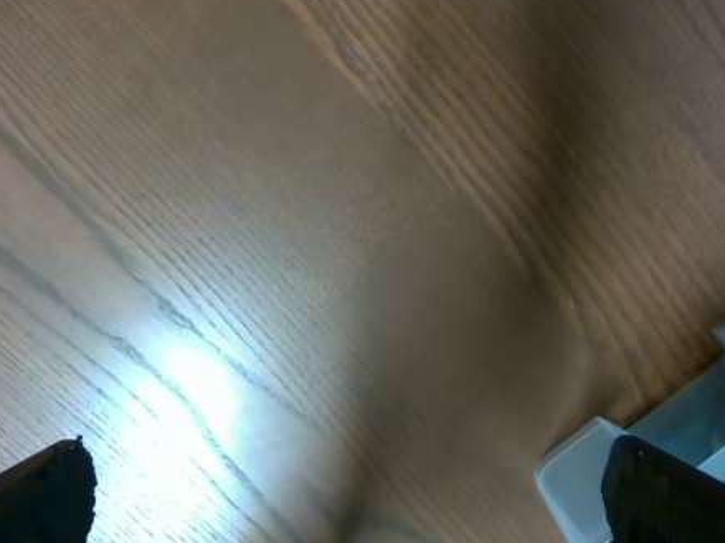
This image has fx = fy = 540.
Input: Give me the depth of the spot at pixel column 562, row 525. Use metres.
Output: Depth: 0.391m.
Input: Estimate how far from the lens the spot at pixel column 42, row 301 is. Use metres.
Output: The depth is 0.353m.
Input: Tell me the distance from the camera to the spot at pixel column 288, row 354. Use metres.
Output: Its depth is about 0.375m.
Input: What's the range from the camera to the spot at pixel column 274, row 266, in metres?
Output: The spot at pixel column 274, row 266 sits about 0.364m away.
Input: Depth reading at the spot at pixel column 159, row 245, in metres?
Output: The camera is 0.355m from the spot at pixel column 159, row 245.
